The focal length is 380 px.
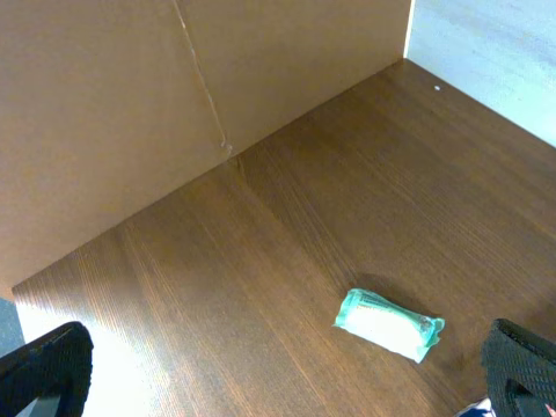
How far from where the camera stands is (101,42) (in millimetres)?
435

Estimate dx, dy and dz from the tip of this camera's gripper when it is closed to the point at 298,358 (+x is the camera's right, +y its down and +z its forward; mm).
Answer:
(20, 150, 364)

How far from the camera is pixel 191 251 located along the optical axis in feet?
1.88

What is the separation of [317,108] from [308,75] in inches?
3.04

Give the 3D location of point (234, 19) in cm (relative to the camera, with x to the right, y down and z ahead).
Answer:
(-5.7, -25.2, 50.5)

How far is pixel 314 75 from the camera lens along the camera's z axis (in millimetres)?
657

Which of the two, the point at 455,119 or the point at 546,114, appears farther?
the point at 455,119

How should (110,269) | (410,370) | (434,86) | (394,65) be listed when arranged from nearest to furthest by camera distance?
(410,370) < (110,269) < (434,86) < (394,65)

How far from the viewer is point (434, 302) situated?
469 millimetres

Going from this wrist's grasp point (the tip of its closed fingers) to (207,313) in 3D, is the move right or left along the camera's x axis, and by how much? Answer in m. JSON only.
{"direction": "left", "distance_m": 0.099}

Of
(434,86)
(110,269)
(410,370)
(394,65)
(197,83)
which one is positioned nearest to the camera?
(410,370)

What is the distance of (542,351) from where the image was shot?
73mm

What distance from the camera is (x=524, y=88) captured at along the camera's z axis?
1.866ft

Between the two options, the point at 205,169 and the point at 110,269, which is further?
the point at 205,169

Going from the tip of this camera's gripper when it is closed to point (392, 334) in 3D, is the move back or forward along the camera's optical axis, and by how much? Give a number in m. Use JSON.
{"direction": "forward", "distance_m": 0.322}

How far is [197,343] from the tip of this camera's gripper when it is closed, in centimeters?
43.5

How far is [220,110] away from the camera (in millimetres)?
592

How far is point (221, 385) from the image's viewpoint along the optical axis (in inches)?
17.98

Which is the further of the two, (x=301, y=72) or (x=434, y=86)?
(x=434, y=86)

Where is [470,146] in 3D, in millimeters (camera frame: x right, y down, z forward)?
(319, -103, 602)

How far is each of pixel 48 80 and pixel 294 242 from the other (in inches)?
14.17

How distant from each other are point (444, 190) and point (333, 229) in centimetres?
18.3

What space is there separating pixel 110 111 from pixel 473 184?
0.53 m

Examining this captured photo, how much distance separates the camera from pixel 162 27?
46.1 centimetres

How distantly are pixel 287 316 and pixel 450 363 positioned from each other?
203 millimetres

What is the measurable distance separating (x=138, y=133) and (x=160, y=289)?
220 mm

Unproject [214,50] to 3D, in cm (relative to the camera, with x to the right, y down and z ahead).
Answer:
(-8.5, -21.5, 51.8)
